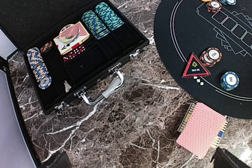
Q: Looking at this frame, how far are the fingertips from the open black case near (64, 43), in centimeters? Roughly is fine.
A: About 41 cm straight-line.
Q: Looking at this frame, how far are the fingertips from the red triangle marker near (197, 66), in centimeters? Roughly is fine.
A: About 34 cm straight-line.
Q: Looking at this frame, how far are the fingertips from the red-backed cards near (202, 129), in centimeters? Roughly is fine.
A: About 26 cm straight-line.
